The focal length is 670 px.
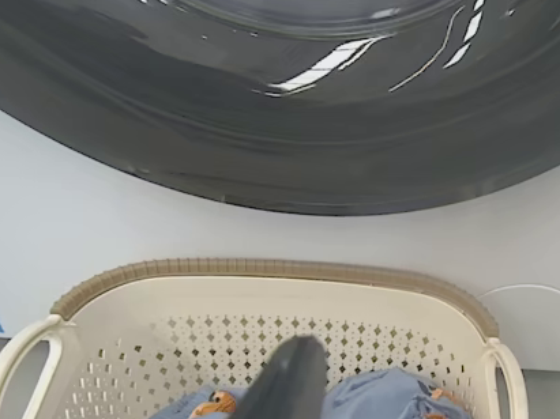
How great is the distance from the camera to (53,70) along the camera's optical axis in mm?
368

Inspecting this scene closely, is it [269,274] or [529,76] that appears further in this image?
[269,274]

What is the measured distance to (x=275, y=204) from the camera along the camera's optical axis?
40.2cm

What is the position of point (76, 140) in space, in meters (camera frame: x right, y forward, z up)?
(-0.101, 0.395, 0.035)

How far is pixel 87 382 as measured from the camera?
1.533 ft

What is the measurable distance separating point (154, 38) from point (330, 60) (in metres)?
0.09

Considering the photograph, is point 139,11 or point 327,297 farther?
point 327,297

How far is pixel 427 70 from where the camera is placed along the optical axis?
340 millimetres

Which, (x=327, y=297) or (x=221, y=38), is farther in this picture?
(x=327, y=297)

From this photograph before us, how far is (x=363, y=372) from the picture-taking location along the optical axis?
20.27 inches

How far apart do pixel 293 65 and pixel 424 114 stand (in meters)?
0.07

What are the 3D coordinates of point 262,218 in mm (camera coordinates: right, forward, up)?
(-10, 458, -6)

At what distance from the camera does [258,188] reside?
15.53 inches

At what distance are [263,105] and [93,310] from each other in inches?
7.36

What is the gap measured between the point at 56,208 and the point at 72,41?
0.479 feet

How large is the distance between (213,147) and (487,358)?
21.1cm

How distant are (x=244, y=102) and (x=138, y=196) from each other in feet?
0.41

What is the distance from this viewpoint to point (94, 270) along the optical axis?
1.676ft

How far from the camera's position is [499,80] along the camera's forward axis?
326 millimetres

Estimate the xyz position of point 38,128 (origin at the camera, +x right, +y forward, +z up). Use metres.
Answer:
(-0.120, 0.396, 0.041)

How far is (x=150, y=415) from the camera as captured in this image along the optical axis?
523 millimetres
